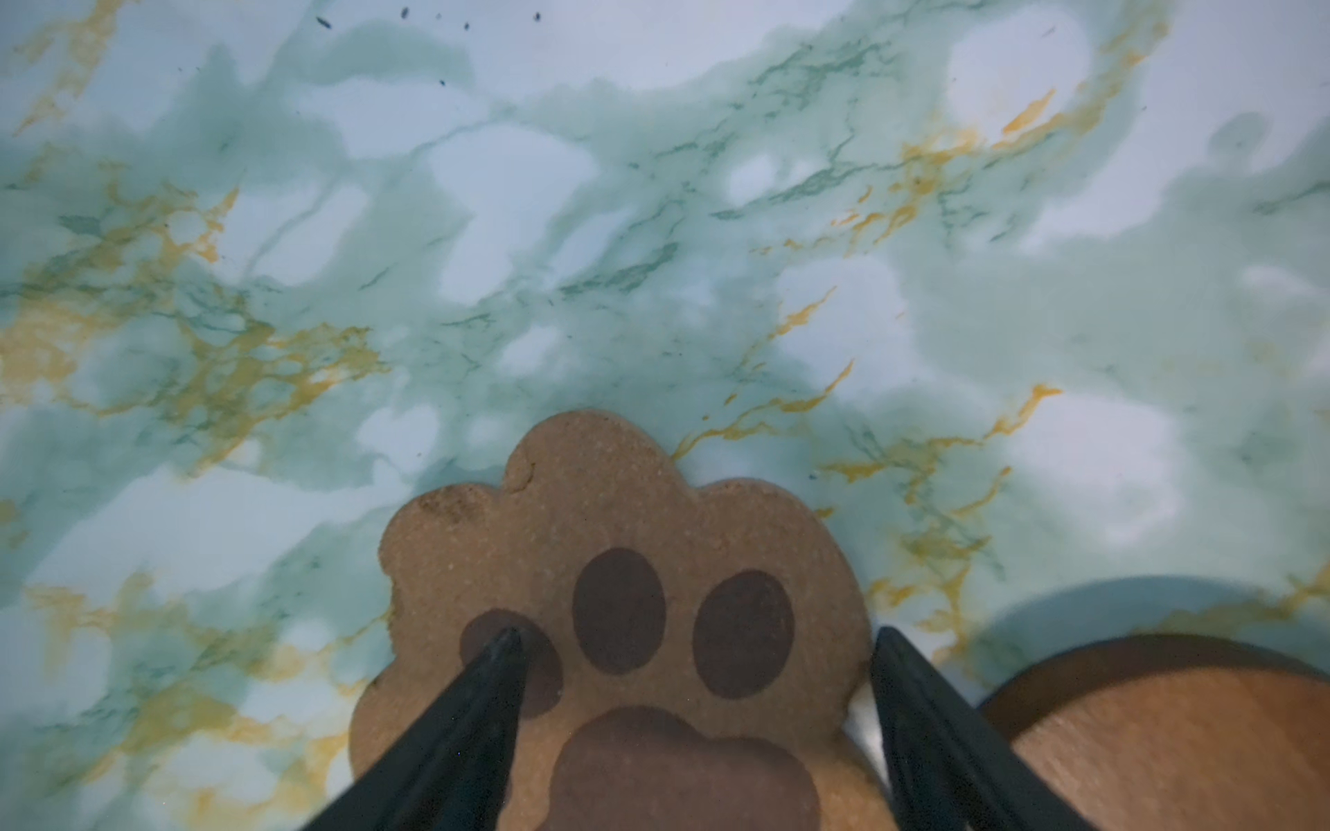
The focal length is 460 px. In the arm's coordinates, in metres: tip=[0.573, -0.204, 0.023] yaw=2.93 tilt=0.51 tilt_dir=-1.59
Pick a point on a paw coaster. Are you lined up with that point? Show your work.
Paw coaster: pixel (612, 577)
Where the gripper would land: (690, 650)
Offset right in the picture ≈ -0.016 m
Offset up in the picture ≈ 0.013 m
Picture right, in the arm's axes = (cos(yaw), sin(yaw)) = (cos(2.93), sin(2.93)) = (-0.978, 0.210)
Picture up, in the arm's axes = (-sin(yaw), cos(yaw)) = (-0.210, -0.978)
Move = offset right × picture right + offset up × picture up = -0.016 × (-0.978, 0.210) + 0.013 × (-0.210, -0.978) = (0.013, -0.016) m
Goal = tip + move = (0.573, -0.204) + (0.013, -0.016) = (0.586, -0.220) m
Length of the move = √(0.013² + (-0.016)²) = 0.021 m
Lined up (within 0.02 m)? 0.021 ≥ 0.02, so no
